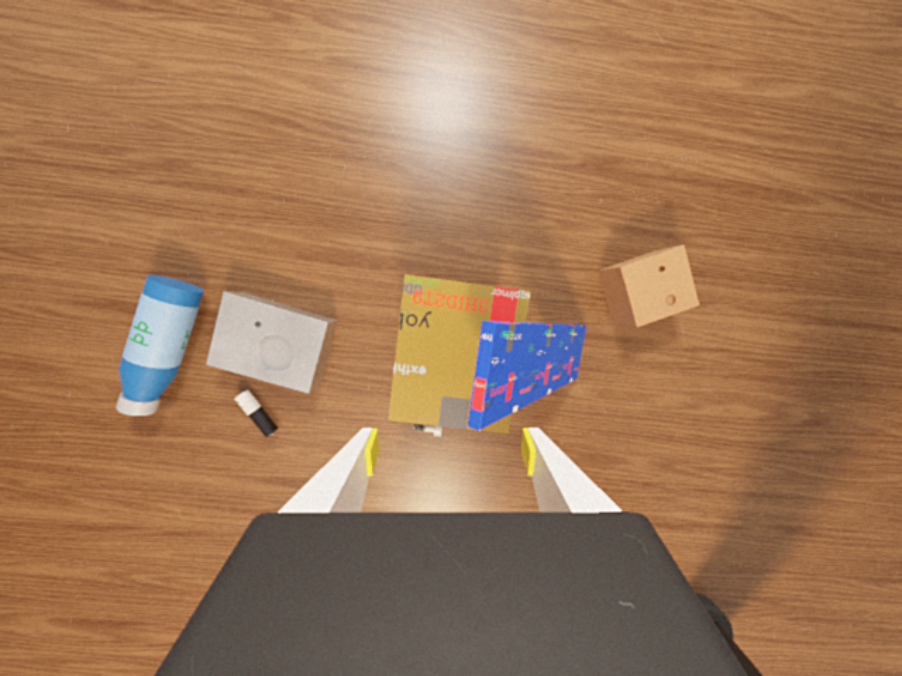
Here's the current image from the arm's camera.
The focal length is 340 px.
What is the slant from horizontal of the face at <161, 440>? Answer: Around 0 degrees.
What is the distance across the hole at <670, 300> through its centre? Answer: Around 0.4 inches.
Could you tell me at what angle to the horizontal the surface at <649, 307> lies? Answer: Around 0 degrees.
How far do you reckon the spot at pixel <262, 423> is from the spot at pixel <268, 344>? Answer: Around 3.3 inches.
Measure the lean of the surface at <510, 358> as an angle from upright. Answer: Around 35 degrees.
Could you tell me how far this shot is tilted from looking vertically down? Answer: Around 7 degrees.
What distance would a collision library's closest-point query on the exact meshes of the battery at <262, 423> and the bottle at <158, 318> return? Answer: Around 2.2 inches.
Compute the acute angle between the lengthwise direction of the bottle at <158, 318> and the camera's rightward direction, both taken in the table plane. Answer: Around 68 degrees.
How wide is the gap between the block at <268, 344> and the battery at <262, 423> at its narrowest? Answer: Around 0.9 inches.
